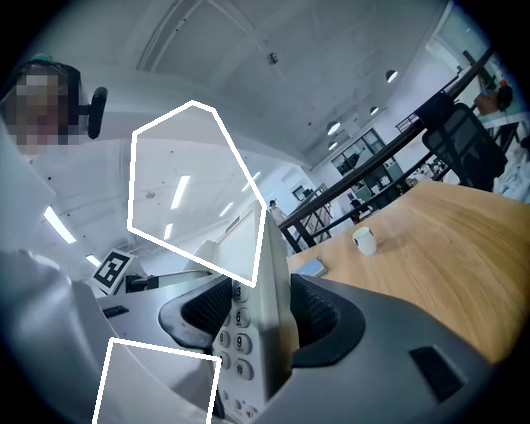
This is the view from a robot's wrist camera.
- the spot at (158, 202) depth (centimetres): 325
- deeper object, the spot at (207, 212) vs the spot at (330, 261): spot at (207, 212)
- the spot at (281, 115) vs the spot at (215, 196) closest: spot at (281, 115)
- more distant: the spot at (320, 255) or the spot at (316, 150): spot at (316, 150)
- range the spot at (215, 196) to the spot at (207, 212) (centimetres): 100
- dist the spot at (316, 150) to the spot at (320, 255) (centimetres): 664
